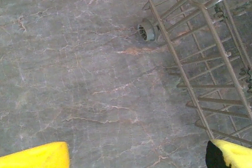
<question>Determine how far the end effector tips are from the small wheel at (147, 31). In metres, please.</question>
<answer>0.224</answer>
